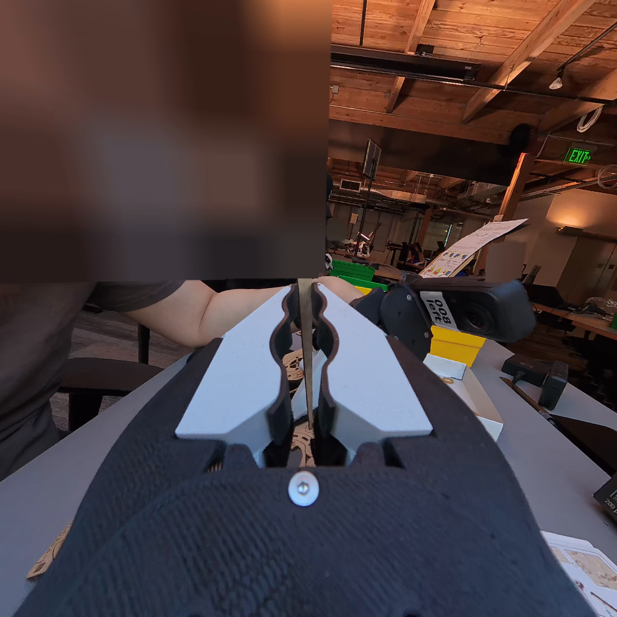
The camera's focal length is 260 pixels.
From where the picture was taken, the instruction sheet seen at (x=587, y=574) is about 19.4 centimetres away.
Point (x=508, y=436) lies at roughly 35.0 centimetres from the camera.
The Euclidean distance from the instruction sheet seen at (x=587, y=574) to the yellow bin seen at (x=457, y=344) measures 37.7 centimetres.
